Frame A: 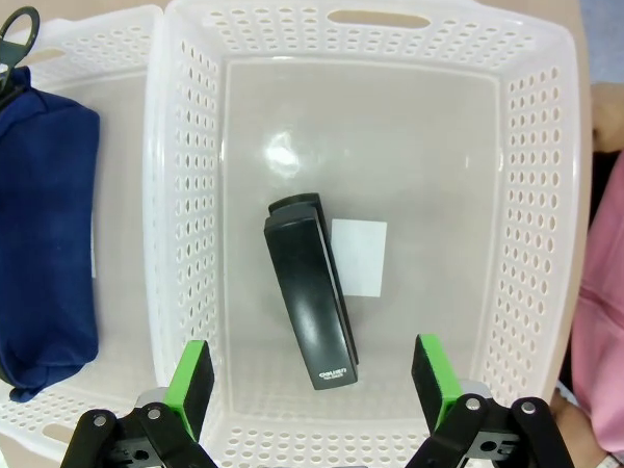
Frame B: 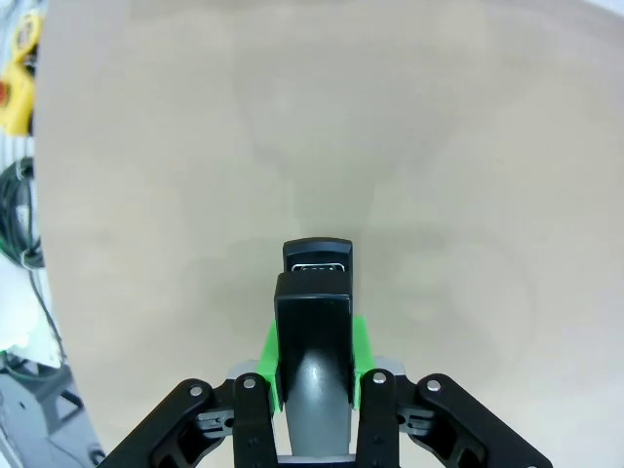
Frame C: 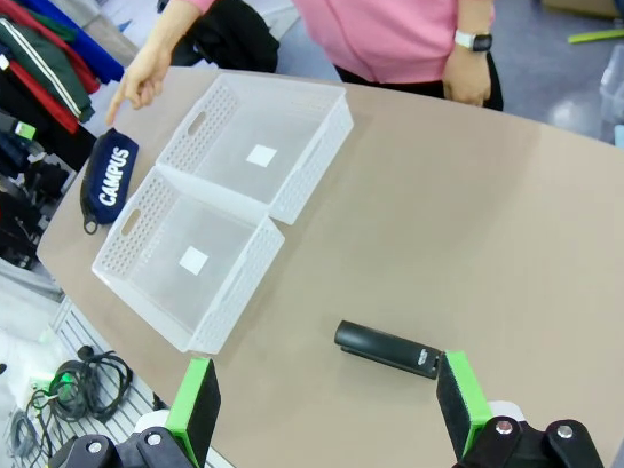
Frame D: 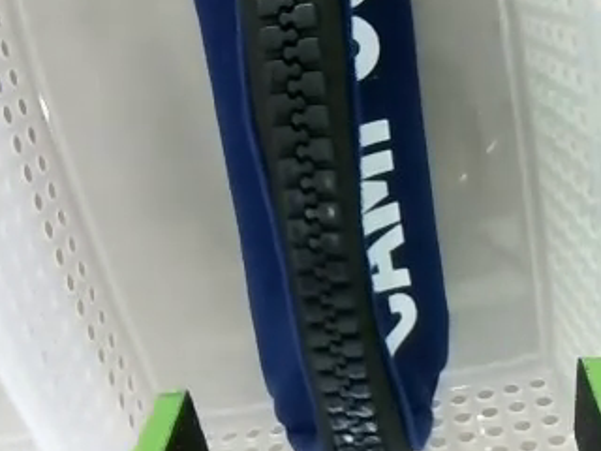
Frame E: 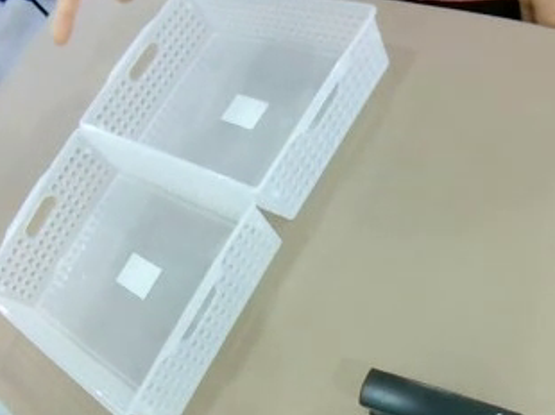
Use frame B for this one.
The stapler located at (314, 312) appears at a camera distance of 12.0 cm.
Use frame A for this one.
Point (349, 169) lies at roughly 23.5 cm from the camera.
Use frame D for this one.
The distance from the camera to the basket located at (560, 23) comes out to 18.9 cm.
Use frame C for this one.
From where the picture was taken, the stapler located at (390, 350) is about 42.0 cm away.
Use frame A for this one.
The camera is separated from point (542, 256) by 18.5 cm.
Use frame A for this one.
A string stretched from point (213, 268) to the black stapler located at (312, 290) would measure 7.4 cm.
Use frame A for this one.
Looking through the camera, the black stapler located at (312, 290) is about 19.8 cm away.
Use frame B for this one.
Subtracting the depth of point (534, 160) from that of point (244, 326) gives 4.3 cm.
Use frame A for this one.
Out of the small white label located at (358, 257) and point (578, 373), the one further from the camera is point (578, 373).
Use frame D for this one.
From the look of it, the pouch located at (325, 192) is 16.7 cm from the camera.
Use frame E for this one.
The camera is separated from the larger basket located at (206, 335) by 54.5 cm.
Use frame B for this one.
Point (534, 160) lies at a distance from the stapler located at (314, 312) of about 16.6 cm.
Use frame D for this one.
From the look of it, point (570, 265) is 24.0 cm from the camera.
